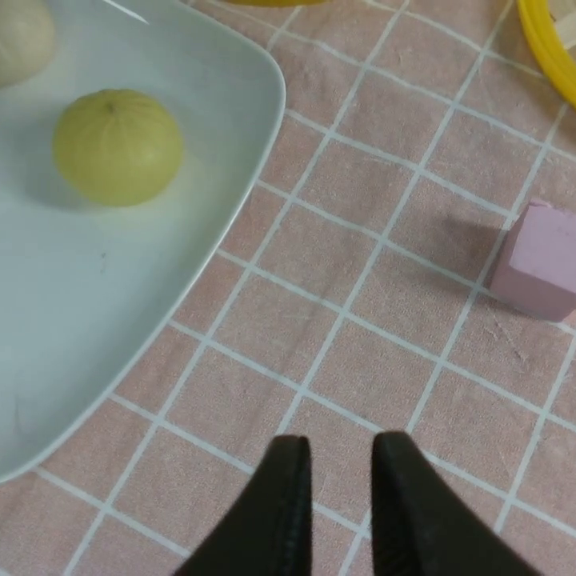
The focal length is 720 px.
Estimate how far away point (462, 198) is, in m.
0.346
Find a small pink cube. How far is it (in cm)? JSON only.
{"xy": [551, 257], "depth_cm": 29.9}
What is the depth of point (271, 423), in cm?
31.0
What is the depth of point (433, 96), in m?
0.364
